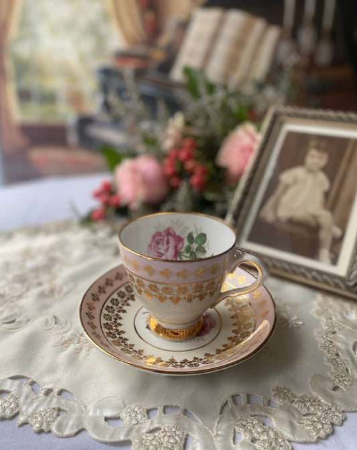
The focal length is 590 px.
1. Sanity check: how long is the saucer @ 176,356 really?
0.136m
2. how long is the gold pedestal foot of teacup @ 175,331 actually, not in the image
0.035m
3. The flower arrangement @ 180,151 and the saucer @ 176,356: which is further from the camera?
the flower arrangement
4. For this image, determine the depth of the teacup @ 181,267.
0.392m
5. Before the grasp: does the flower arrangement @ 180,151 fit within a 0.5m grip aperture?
yep
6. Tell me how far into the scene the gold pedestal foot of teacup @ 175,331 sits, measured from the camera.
0.424m
